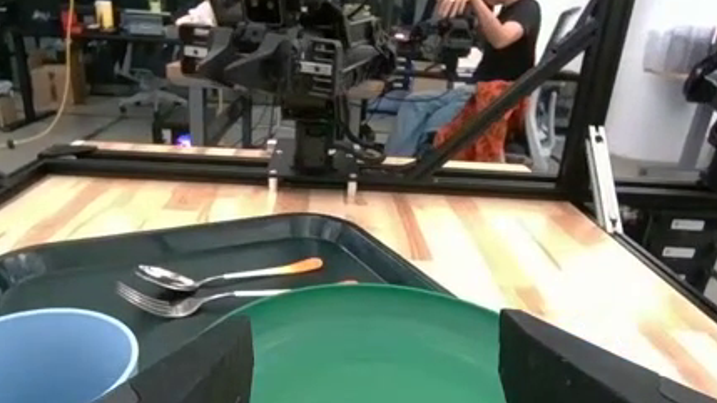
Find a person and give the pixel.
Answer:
[492, 19]

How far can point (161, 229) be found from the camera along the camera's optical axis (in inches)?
21.28

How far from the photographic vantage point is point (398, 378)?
0.37 meters

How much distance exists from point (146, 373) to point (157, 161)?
0.75m

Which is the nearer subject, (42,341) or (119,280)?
(42,341)

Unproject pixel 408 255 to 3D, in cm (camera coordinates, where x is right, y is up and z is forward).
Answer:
(5.2, -5.8, 58.2)

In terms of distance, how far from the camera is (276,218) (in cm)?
59.7

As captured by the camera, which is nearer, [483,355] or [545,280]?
[483,355]

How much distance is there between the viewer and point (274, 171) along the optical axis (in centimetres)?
75.3

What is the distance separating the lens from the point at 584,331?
0.46m

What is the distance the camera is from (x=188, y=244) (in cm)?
54.2

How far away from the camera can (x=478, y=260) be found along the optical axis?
0.58 meters

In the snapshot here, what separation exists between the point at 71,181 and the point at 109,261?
27.0 centimetres

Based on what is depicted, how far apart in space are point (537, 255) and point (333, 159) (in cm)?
30.9

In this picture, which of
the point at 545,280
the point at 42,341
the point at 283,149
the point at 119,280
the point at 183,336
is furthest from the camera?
the point at 283,149

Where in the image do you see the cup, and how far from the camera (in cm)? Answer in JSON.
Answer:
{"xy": [17, 375], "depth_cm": 21.8}

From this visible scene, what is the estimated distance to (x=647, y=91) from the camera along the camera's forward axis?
4.65m

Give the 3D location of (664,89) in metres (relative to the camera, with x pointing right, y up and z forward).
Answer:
(2.489, 0.906, 4.652)

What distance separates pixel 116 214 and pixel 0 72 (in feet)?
12.93
